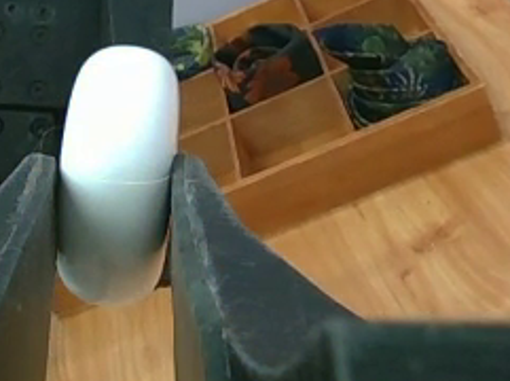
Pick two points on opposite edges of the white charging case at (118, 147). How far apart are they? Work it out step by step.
Real size ≈ 4.6 cm
Opposite edges: (100, 302), (131, 46)
Size in the image = √((131 - 100)² + (302 - 46)²) = 258 px
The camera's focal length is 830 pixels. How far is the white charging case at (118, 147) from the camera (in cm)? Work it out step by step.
Distance = focal length · real size / size in the image = 830 · 4.6 / 258 = 14.8 cm
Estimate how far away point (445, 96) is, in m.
0.542
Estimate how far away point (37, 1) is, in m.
0.264
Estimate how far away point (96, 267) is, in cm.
14.2
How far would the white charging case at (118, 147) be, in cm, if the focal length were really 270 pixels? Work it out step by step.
Distance = focal length · real size / size in the image = 270 · 4.6 / 258 = 4.8 cm
